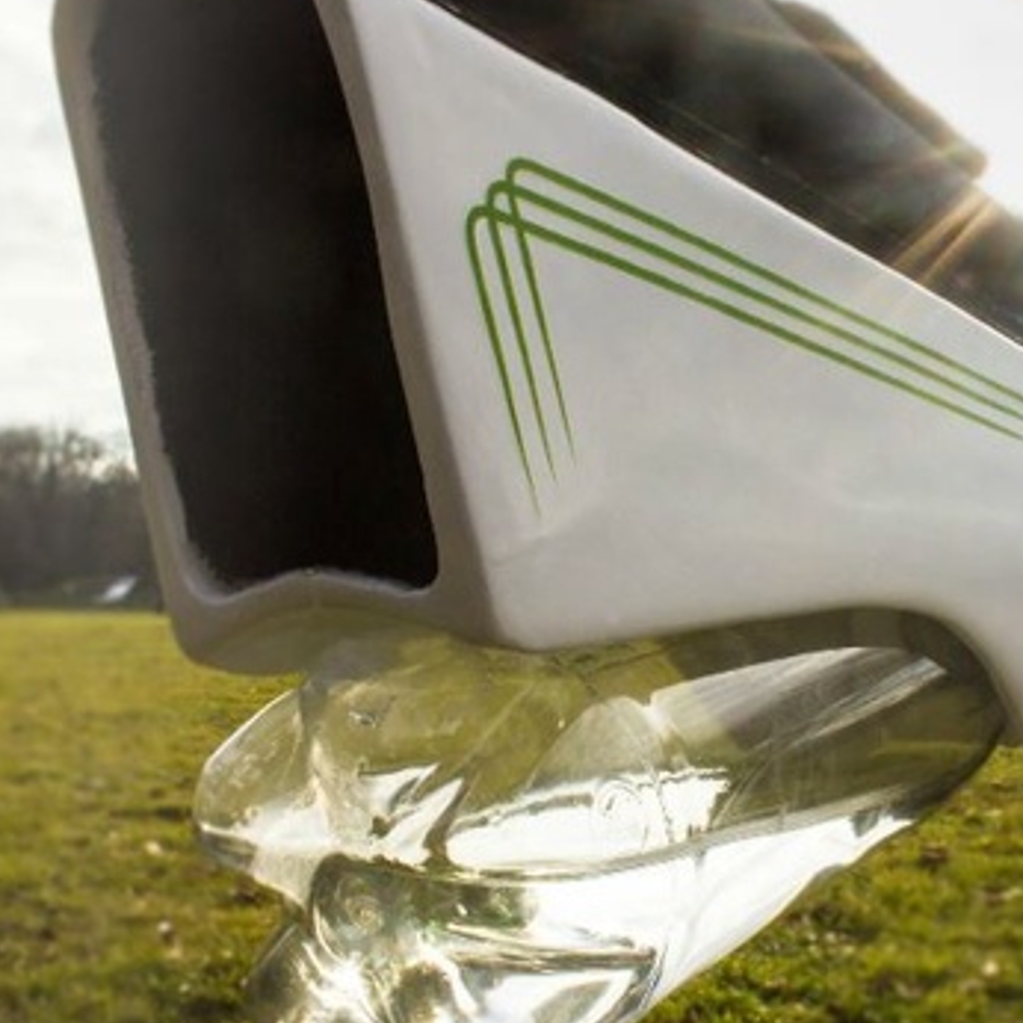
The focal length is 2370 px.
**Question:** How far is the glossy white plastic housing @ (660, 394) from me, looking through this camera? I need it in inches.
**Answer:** ~24.0 inches

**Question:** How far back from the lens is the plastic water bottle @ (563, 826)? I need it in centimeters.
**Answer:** ~67.7 centimeters

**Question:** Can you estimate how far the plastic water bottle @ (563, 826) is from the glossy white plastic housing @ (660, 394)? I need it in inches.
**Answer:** ~5.5 inches

